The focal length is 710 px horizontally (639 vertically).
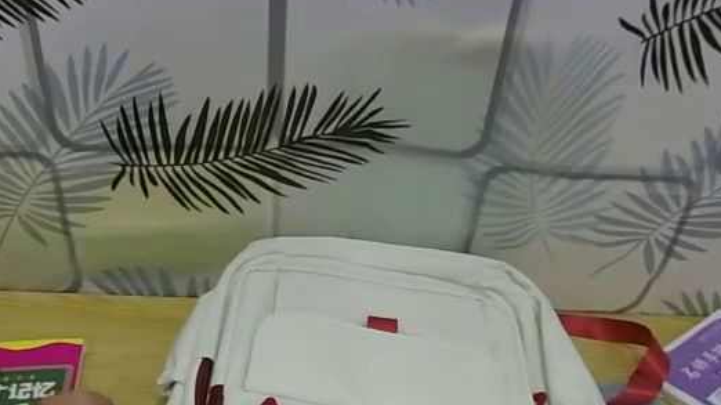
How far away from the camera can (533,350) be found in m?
0.627

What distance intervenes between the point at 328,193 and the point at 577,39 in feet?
0.866

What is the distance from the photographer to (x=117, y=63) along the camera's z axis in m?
0.582

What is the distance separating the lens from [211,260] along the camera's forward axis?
2.387 ft

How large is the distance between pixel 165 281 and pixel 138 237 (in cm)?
7.1

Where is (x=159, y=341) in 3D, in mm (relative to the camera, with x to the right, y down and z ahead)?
(-198, 152, 680)

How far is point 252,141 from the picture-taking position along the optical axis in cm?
64.3

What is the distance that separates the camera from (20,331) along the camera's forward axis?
667 mm

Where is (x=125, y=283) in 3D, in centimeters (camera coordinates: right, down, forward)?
(-24.9, 9.5, 73.4)

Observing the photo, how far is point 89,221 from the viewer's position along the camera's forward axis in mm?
678

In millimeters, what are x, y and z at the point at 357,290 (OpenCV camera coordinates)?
(-3, 87, 631)

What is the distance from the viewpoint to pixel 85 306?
70.5 centimetres

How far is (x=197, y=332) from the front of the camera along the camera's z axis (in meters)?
0.573

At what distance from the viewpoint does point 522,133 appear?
0.638 meters
